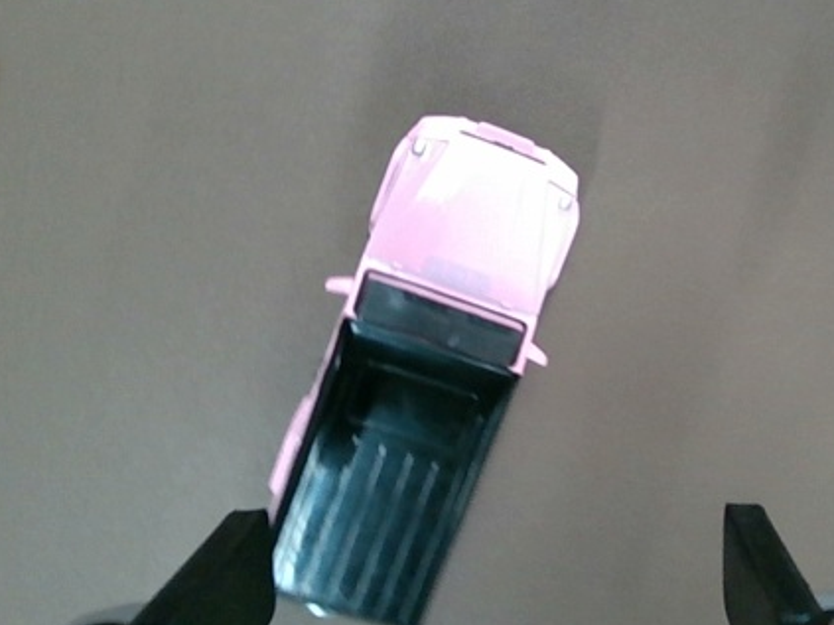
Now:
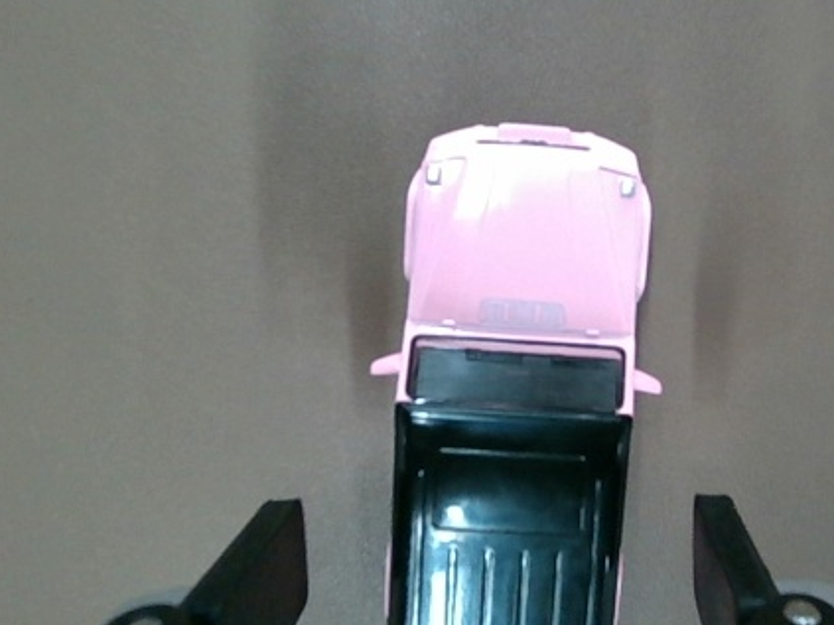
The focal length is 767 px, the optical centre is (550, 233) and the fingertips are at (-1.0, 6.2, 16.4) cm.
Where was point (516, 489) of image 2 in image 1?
[416, 405]
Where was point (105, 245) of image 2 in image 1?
[114, 115]
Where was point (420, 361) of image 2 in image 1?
[368, 290]
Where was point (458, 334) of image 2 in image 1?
[402, 276]
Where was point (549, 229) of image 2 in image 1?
[496, 216]
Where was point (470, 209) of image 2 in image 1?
[438, 183]
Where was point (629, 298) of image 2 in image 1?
[542, 287]
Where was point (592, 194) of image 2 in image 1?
[537, 200]
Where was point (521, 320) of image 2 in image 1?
[454, 280]
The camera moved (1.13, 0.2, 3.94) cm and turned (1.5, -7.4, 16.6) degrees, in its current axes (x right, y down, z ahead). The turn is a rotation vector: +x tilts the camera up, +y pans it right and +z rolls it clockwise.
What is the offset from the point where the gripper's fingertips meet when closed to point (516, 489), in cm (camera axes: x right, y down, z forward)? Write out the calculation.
Match in image 1: (416, 405)
Lens distortion: small
Without the rotation = (416, 405) rotated by (-1.5, 7.4, -16.6) degrees = (572, 441)
Parallax in x = 572 − 516 = 56 px
Pixels from centre = 572 − 550 = 22 px
Depth = (focal length × move right − pixels from centre × move ahead) ÷ parallax = (767 × 1.13 − 22 × 3.94) ÷ 56 = (866.71 − 86.68) ÷ 56 = 780.03 ÷ 56 = 13.9 cm
Right of the camera = (x − centre x) × depth ÷ focal length = (516 − 550) × 13.9 ÷ 767 = -0.6 cm
Down from the camera = (y − centre y) × depth ÷ focal length = (489 − 233) × 13.9 ÷ 767 = 4.6 cm
Offset = (right, down, depth) − fingertips = (-0.6, 4.6, 13.9) − (-1.0, 6.2, 16.4) = (0.4, -1.6, -2.5) cm
If I closed now, would that point be between the fingertips? maybe
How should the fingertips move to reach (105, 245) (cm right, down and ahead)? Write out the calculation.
Match in image 1: (114, 115)
Lens distortion: small
Without the rotation = (114, 115) rotated by (-1.5, 7.4, -16.6) degrees = (225, 249)
Parallax in x = 225 − 105 = 120 px
Pixels from centre = 225 − 550 = -325 px
Depth = (focal length × move right − pixels from centre × move ahead) ÷ parallax = (767 × 1.13 − (-325) × 3.94) ÷ 120 = (866.71 − (-1280.5)) ÷ 120 = 2147.21 ÷ 120 = 17.9 cm
Right of the camera = (x − centre x) × depth ÷ focal length = (105 − 550) × 17.9 ÷ 767 = -10.4 cm
Down from the camera = (y − centre y) × depth ÷ focal length = (245 − 233) × 17.9 ÷ 767 = 0.3 cm
Offset = (right, down, depth) − fingertips = (-10.4, 0.3, 17.9) − (-1.0, 6.2, 16.4) = (-9.4, -5.9, 1.5) cm
If I closed now, would that point be between the fingertips? no
